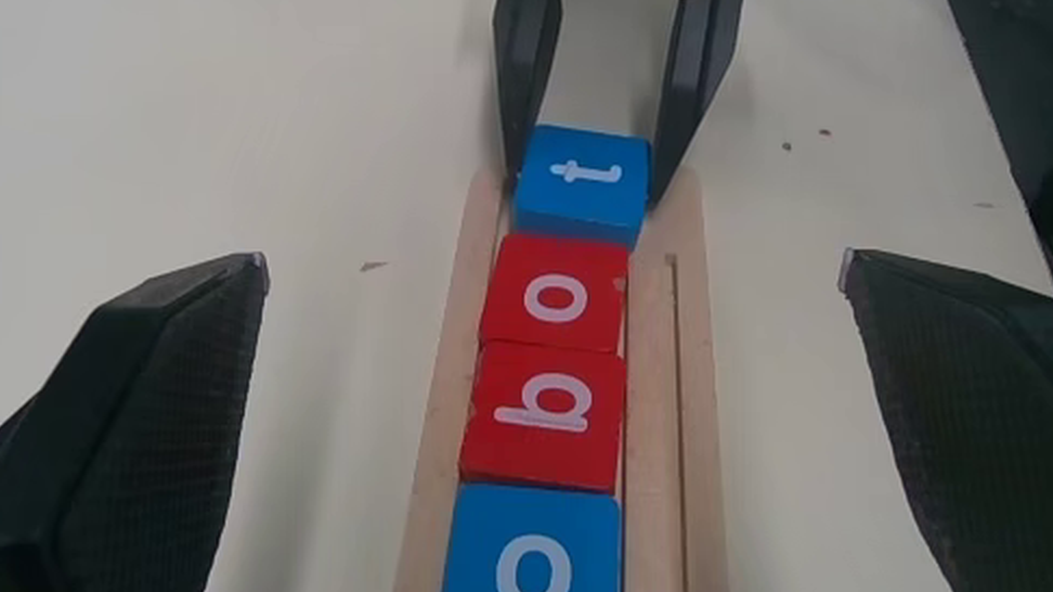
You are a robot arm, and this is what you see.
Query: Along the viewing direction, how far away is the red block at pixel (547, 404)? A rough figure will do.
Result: 17cm.
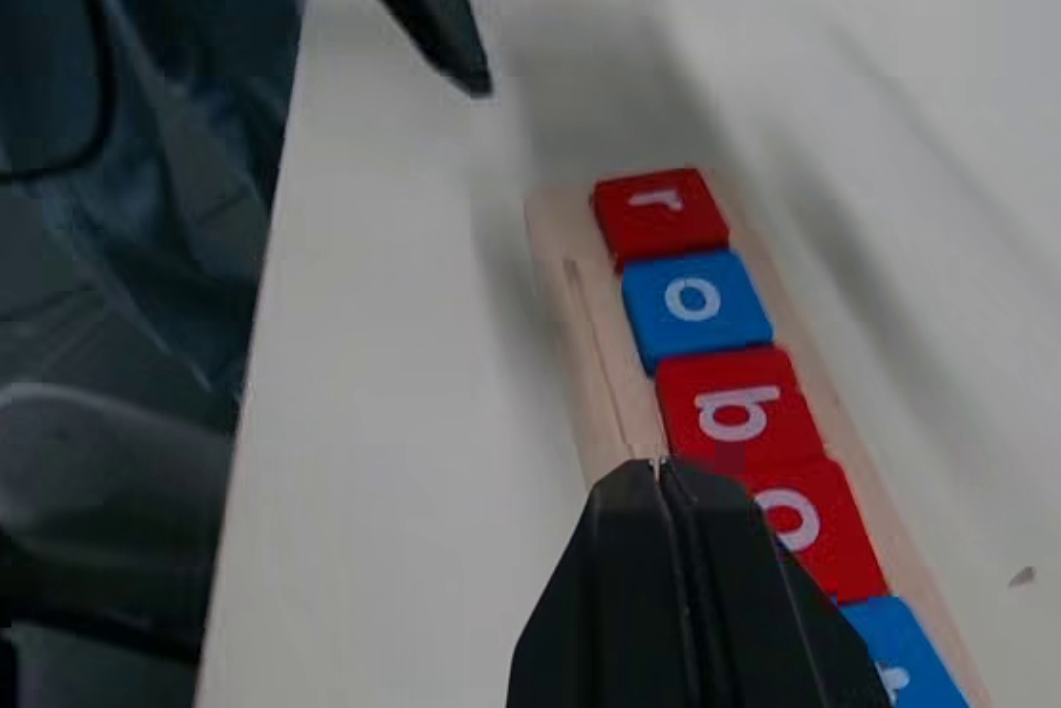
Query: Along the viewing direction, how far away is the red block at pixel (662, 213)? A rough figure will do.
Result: 20cm.
